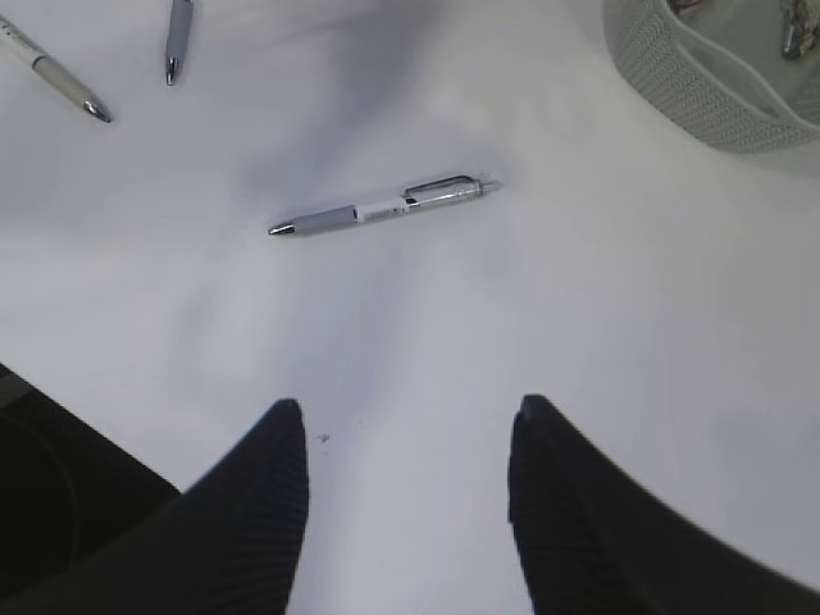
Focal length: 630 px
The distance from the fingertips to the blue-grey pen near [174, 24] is 36.4 cm.
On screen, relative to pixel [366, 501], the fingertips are higher.
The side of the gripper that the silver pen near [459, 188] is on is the right.
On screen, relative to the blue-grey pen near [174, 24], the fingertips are lower.
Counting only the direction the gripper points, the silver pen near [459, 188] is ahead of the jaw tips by 29.0 cm.
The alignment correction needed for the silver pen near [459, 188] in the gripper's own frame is 3.9 cm right and 3.8 cm down.
